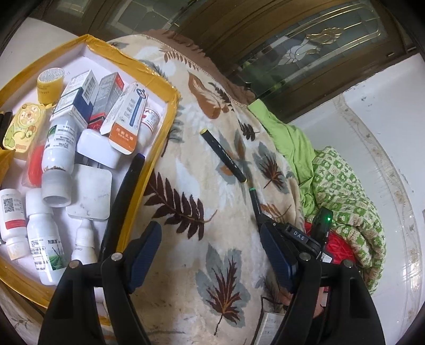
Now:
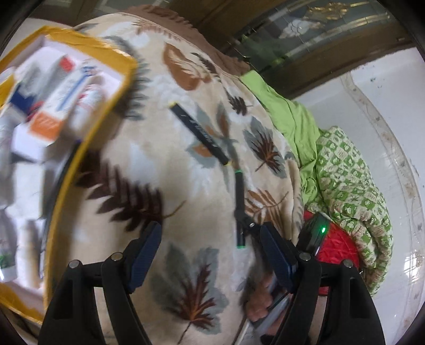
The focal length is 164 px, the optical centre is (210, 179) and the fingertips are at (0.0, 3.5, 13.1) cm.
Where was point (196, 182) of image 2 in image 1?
[223, 195]
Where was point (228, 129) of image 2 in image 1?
[244, 152]
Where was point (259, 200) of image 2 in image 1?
[268, 211]
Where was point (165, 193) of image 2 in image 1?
[204, 203]
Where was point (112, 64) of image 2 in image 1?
[155, 89]
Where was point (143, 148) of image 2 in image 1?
[185, 165]
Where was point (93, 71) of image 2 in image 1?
[145, 94]
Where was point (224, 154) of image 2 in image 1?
[242, 173]
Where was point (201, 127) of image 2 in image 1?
[225, 151]
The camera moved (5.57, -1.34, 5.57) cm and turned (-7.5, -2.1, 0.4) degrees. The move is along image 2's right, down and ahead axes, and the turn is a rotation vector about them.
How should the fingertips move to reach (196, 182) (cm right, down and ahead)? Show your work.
Same point in image 1: (223, 195)
Lens distortion: small
Without the rotation = (223, 195) rotated by (7.5, 2.1, -0.4) degrees = (229, 173)
Shift in x = 229 − 196 = 33 px
Pixels from centre = 229 − 210 = 19 px
Depth = (focal length × move right − pixels from centre × move ahead) ÷ shift = (164 × 5.57 − 19 × 5.57) ÷ 33 = (913.48 − 105.83) ÷ 33 = 807.65 ÷ 33 = 24.5 cm
Right of the camera = (x − centre x) × depth ÷ focal length = (196 − 210) × 24.5 ÷ 164 = -2.1 cm
Down from the camera = (y − centre y) × depth ÷ focal length = (182 − 179) × 24.5 ÷ 164 = 0.4 cm
Offset = (right, down, depth) − fingertips = (-2.1, 0.4, 24.5) − (0.0, 3.5, 13.1) = (-2.1, -3.1, 11.4) cm
Between the fingers? no
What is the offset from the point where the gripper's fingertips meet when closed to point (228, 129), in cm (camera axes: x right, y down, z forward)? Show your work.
Same point in image 1: (244, 152)
Lens distortion: small
Without the rotation = (244, 152) rotated by (7.5, 2.1, -0.4) degrees = (251, 129)
Shift in x = 251 − 228 = 23 px
Pixels from centre = 251 − 210 = 41 px
Depth = (focal length × move right − pixels from centre × move ahead) ÷ shift = (164 × 5.57 − 41 × 5.57) ÷ 23 = (913.48 − 228.37) ÷ 23 = 685.11 ÷ 23 = 29.8 cm
Right of the camera ≈ 3.3 cm
Down from the camera ≈ -9.4 cm
Offset = (right, down, depth) − fingertips = (3.3, -9.4, 29.8) − (0.0, 3.5, 13.1) = (3.3, -12.9, 16.7) cm
Between the fingers? no
